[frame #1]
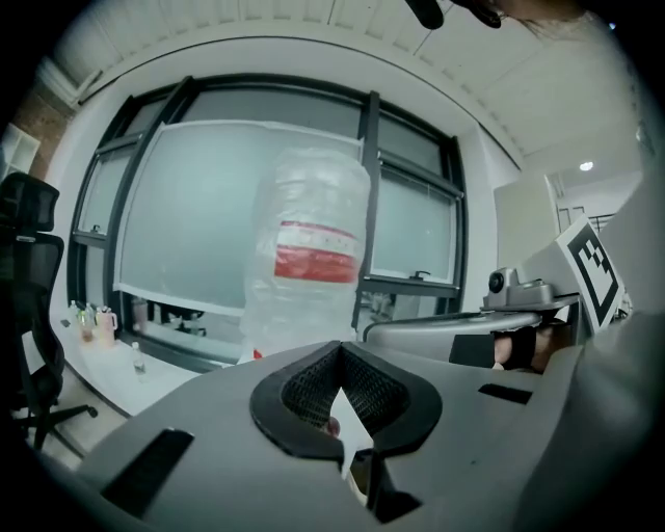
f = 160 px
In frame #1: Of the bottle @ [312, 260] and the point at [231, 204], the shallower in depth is the bottle @ [312, 260].
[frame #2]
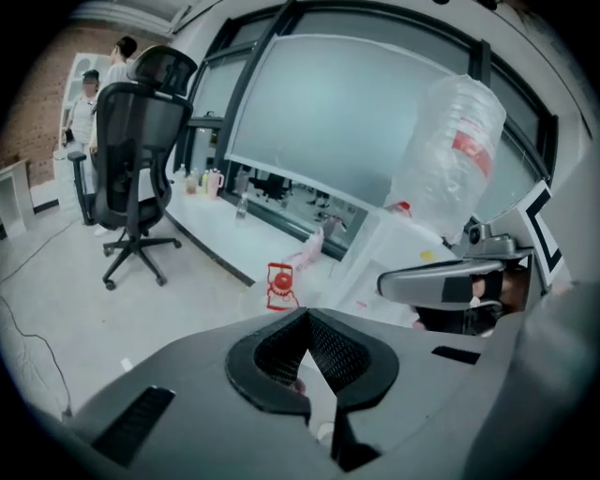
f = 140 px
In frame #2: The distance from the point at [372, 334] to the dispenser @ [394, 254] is 292 mm.
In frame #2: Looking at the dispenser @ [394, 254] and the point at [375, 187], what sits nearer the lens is the dispenser @ [394, 254].
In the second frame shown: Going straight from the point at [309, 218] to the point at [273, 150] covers 599 mm.
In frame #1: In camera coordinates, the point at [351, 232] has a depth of 313 mm.
